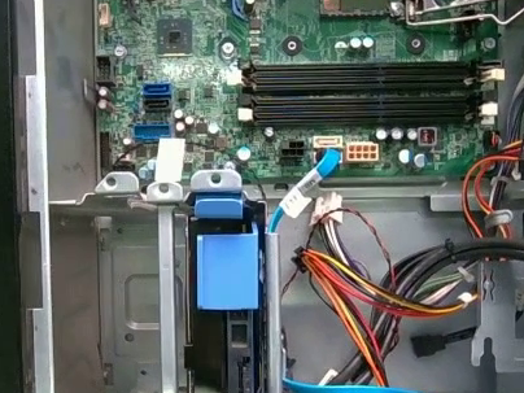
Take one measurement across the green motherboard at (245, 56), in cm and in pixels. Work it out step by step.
Actual size ~ 24.2 cm
Edges: (97, 56), (498, 56)
Apparent size = 498 - 97 = 401 px
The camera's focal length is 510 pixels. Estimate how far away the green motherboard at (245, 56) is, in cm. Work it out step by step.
Depth = focal length * actual size / apparent size = 510 * 24.2 / 401 = 30.8 cm
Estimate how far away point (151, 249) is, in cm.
33.3
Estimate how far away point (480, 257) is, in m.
0.267
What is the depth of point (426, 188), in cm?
32.2
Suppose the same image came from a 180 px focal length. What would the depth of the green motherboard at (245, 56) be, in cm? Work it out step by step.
Depth = focal length * actual size / apparent size = 180 * 24.2 / 401 = 10.9 cm
